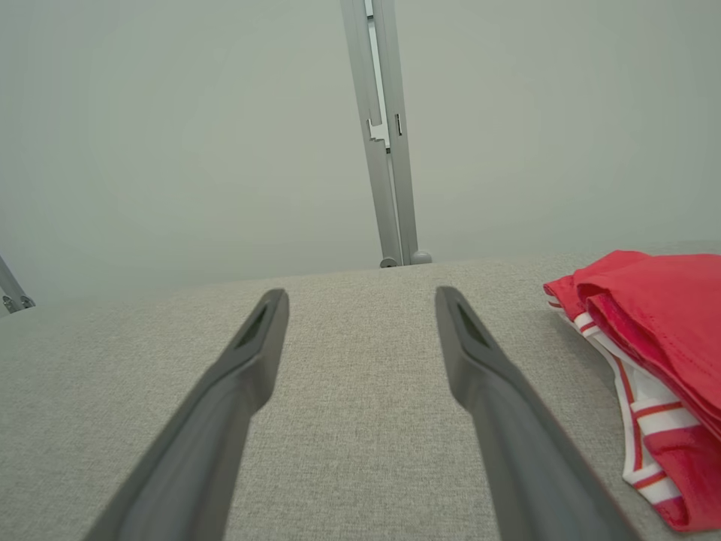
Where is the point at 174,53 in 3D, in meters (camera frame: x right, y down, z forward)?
(-0.325, -0.379, 0.623)

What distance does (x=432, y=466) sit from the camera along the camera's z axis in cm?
21.2

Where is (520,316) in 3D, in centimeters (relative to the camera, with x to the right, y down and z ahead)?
(13.5, 3.9, 31.8)

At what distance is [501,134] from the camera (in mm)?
628

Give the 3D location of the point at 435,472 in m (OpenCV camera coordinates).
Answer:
(0.042, 0.114, 0.210)

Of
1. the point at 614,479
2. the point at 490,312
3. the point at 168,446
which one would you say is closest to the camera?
the point at 168,446

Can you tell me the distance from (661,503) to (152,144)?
84.6 centimetres

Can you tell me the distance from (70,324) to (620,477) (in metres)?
0.570

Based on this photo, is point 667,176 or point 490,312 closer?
point 490,312

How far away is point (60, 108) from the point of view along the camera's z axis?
691 mm

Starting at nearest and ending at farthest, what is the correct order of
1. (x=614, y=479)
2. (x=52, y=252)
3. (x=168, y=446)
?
(x=168, y=446), (x=614, y=479), (x=52, y=252)

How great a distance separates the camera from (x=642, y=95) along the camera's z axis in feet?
1.884

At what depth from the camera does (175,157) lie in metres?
0.712

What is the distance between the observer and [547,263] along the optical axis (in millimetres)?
405

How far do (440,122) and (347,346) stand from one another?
472 millimetres

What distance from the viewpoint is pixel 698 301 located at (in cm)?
20.8

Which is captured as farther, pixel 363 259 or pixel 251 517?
pixel 363 259

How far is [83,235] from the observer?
82.8cm

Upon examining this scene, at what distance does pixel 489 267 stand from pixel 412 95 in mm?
359

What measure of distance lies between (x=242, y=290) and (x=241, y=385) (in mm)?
405

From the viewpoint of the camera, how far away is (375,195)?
70.3 cm

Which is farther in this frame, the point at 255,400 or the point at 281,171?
the point at 281,171

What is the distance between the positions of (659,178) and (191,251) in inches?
35.66
